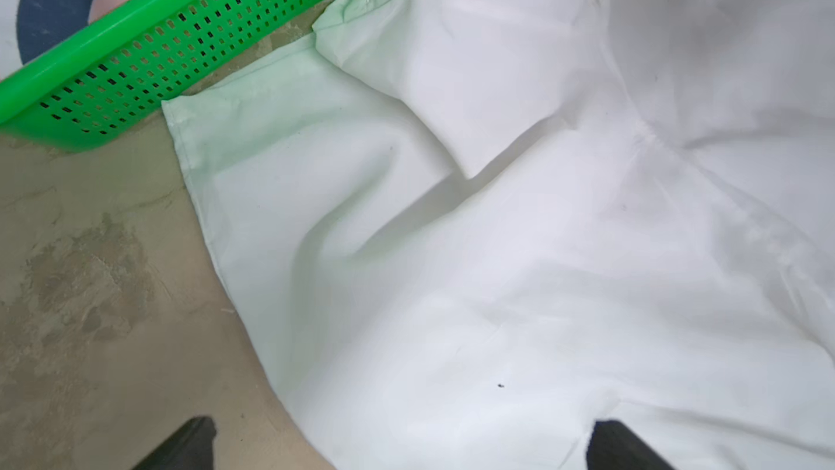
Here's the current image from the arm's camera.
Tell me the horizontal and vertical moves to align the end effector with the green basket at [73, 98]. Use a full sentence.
Along its own axes, the gripper should go toward the green basket by 7.5 inches left and 1.8 inches up.

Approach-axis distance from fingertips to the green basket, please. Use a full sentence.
In the pointing direction, the distance still to close between the jaws and the green basket is 6.4 inches.

